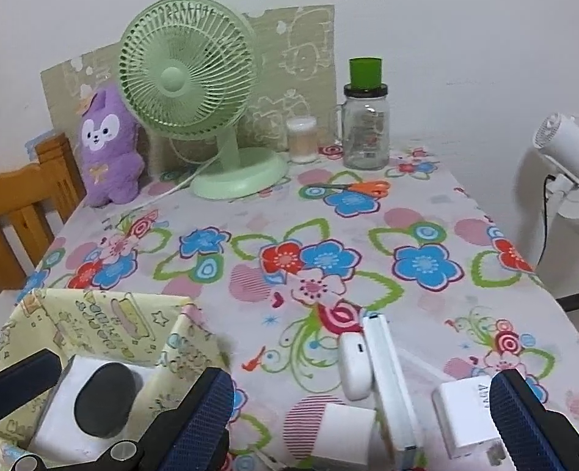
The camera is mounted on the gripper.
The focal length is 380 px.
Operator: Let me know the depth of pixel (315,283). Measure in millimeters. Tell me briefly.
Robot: Pixel (315,283) is at a depth of 403 mm.
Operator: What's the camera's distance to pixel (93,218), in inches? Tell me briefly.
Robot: From the lens, pixel (93,218) is about 24.9 in away.
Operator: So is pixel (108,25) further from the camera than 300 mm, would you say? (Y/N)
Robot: Y
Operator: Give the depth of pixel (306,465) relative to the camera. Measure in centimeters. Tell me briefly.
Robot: Measured from the camera, pixel (306,465) is 23.8 cm away.
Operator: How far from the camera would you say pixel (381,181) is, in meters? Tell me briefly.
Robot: The camera sees pixel (381,181) at a depth of 0.582 m.
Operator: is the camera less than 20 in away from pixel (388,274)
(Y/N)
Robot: Y
